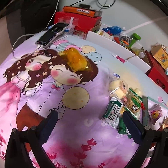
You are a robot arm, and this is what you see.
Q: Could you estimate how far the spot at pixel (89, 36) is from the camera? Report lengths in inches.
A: 14.4in.
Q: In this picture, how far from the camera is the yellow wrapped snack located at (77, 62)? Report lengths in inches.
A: 8.4in.
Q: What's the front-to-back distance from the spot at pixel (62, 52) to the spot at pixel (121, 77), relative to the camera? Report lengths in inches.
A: 1.7in.
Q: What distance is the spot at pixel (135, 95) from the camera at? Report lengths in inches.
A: 7.8in.
